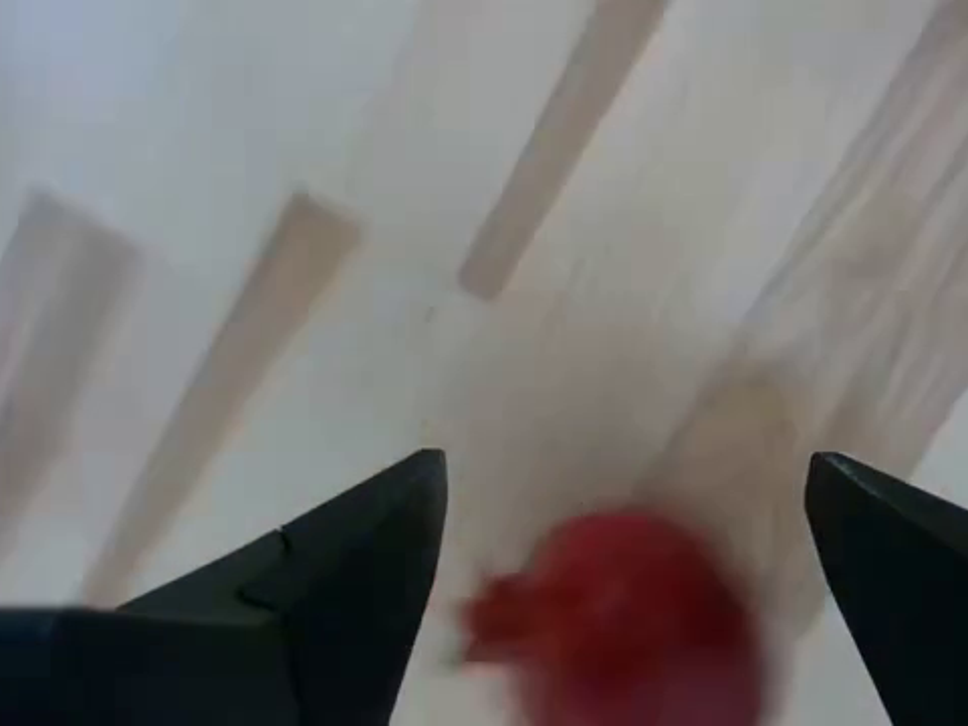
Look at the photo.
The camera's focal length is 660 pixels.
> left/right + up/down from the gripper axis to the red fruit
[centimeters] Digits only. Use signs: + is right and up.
[-0.2, -2.5]
